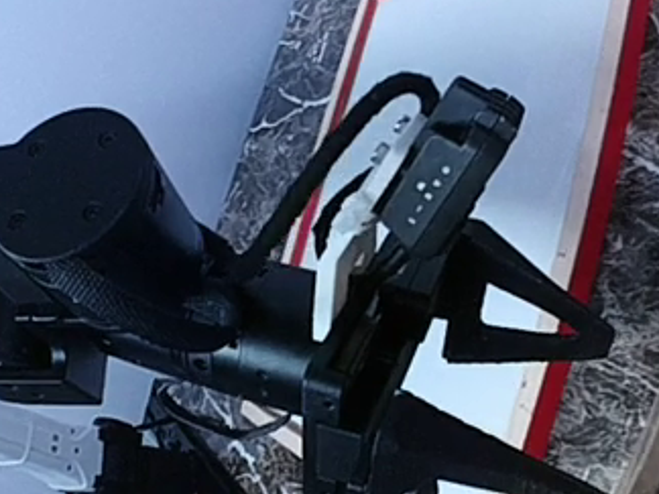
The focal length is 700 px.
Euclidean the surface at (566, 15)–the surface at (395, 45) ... 20.3 cm.
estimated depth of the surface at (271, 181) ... 77.0 cm.
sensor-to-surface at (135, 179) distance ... 19.9 cm.
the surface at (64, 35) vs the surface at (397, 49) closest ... The surface at (397, 49).
